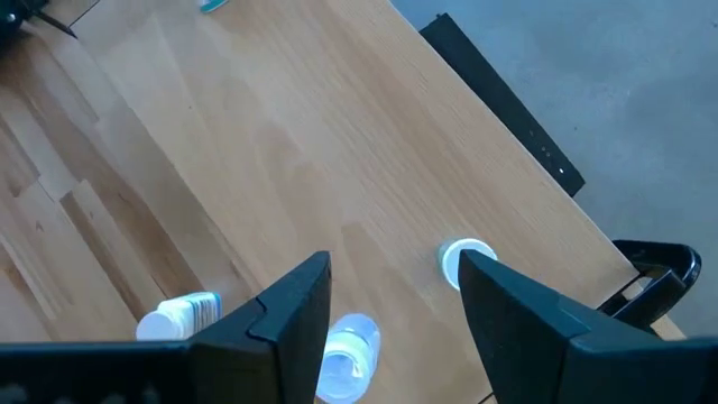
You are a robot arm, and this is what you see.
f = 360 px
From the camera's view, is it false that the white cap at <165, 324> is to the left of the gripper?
no
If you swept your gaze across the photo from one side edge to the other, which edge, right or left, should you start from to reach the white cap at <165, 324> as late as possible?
right
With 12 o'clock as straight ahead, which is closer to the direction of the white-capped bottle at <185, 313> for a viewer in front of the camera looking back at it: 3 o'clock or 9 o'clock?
3 o'clock
